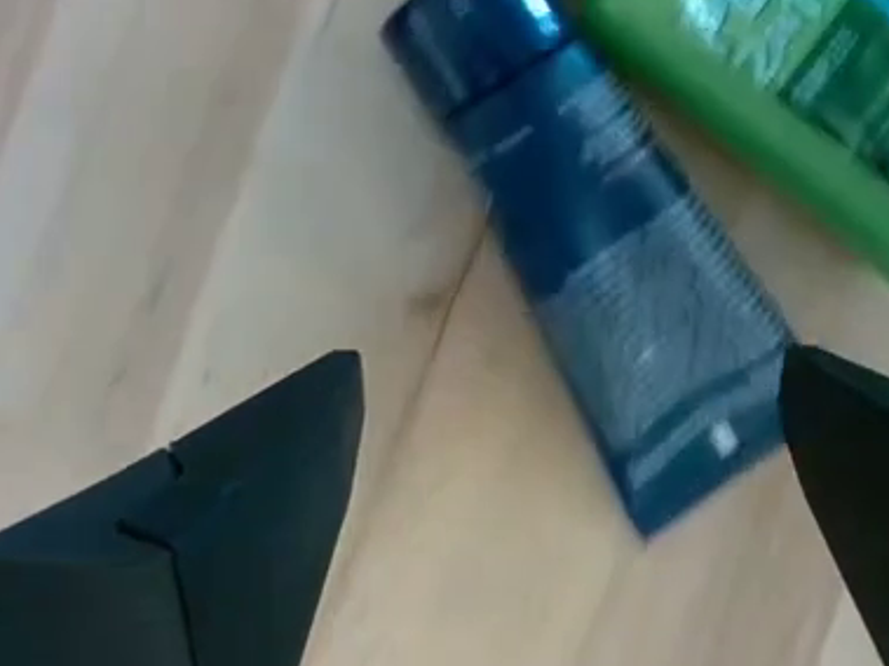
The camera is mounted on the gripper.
How far must the jaws travel forward to reach the level of the dark blue flat plastic tube near (x=596, y=245) (cm)?
2.1
For the fingers to point straight at the dark blue flat plastic tube near (x=596, y=245), how much horizontal and vertical travel is needed (cm)?
0.2 to the right and 1.5 up
